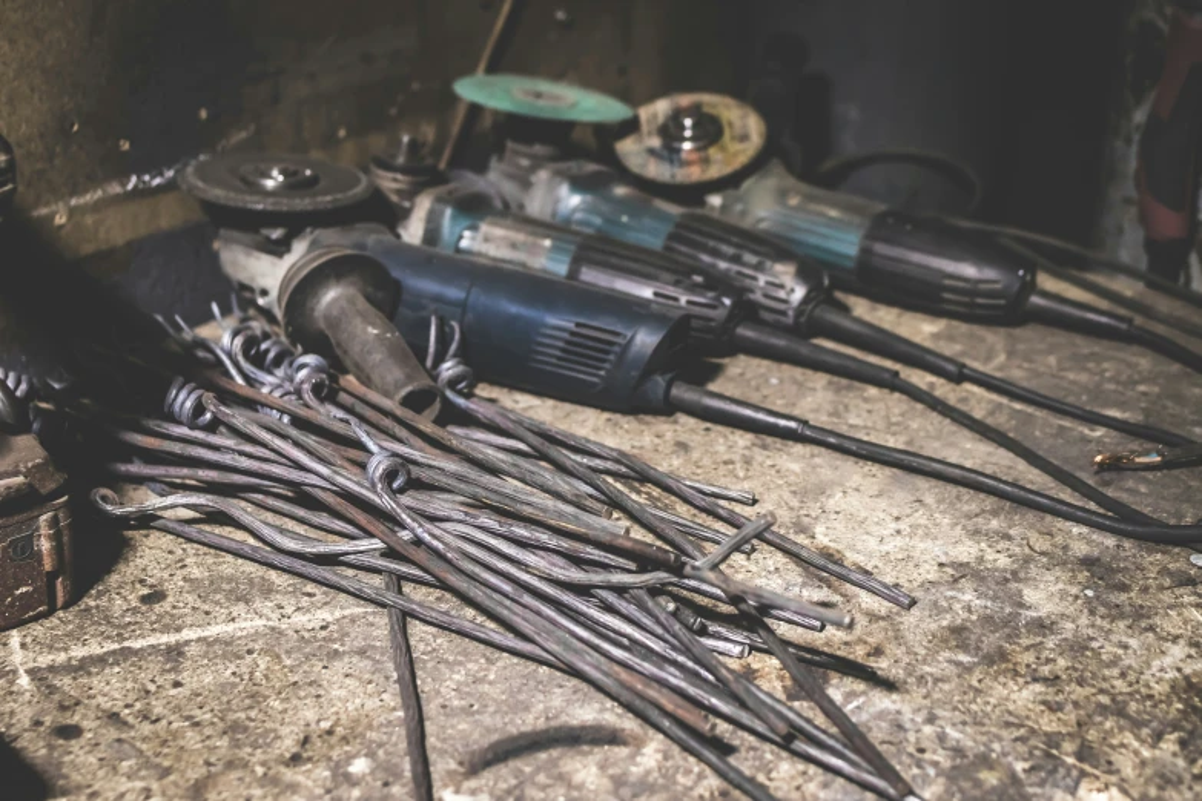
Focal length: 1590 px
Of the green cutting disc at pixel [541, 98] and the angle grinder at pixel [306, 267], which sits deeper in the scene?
The green cutting disc
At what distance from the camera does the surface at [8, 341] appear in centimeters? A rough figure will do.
94 cm
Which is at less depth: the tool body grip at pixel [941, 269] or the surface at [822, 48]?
The tool body grip at pixel [941, 269]
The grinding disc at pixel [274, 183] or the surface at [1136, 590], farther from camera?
The grinding disc at pixel [274, 183]
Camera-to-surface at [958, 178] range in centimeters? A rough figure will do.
127 cm
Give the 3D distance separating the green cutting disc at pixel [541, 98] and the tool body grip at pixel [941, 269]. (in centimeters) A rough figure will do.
31 cm
